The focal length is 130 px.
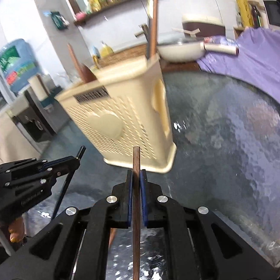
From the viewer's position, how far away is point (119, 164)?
237mm

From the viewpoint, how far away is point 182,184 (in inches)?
7.10

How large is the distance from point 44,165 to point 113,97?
13.0 cm

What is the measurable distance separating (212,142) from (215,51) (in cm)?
56.3

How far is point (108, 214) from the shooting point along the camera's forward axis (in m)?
0.068

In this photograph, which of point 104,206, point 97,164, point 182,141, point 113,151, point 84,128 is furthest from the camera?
point 97,164

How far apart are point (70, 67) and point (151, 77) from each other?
36.72 inches

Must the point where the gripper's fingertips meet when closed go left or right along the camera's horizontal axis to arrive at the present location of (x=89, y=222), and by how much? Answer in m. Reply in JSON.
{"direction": "left", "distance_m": 0.023}

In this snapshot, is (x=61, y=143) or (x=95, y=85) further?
(x=61, y=143)

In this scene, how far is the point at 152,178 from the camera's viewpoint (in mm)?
204

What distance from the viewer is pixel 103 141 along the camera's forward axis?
0.657 feet

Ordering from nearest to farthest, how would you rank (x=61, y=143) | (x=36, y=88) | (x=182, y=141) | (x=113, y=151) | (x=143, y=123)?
(x=143, y=123), (x=113, y=151), (x=182, y=141), (x=61, y=143), (x=36, y=88)

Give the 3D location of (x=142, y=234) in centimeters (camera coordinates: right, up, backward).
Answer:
(0.4, -12.5, -14.4)

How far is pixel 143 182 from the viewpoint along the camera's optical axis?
101 mm

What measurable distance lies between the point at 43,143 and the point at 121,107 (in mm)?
1064

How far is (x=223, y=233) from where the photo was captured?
0.046m

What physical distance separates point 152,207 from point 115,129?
10.8 cm

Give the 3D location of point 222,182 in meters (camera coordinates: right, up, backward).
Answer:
(0.120, -0.061, -0.158)

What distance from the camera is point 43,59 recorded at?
0.629 metres

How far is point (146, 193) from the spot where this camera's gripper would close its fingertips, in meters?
0.043

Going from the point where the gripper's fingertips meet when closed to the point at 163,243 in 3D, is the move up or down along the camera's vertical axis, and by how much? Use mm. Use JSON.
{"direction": "down", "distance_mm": 93}

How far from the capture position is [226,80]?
0.356 m

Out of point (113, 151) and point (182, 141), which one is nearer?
point (113, 151)

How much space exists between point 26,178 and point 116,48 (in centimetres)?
115.4

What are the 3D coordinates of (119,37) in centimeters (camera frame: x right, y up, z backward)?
(-16.1, 83.9, -84.1)

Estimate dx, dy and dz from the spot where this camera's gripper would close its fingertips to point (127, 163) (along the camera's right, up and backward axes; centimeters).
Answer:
(-1.8, -0.6, -9.8)

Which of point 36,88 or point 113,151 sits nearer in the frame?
point 113,151
